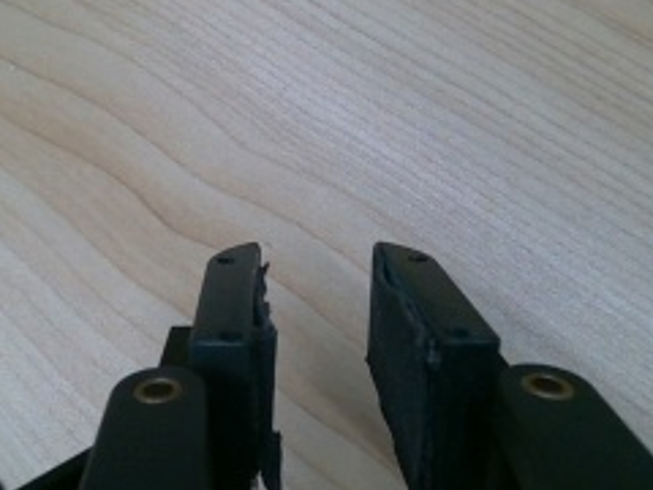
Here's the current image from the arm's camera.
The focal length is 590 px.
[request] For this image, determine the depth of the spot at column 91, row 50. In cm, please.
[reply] 15.9 centimetres.
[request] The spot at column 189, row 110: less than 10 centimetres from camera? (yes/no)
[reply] No.
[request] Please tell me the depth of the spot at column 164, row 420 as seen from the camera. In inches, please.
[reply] 2.4 inches.
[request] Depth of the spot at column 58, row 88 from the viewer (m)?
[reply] 0.156 metres.
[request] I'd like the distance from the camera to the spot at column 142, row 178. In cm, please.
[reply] 14.7 centimetres.
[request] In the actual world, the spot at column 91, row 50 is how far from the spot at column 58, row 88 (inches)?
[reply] 0.6 inches.
